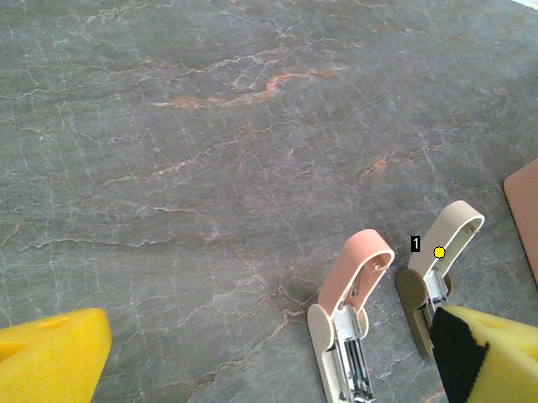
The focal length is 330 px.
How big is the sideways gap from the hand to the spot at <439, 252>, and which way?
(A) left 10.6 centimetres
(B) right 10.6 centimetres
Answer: B
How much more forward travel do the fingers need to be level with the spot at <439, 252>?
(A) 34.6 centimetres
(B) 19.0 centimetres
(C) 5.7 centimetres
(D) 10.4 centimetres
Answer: D
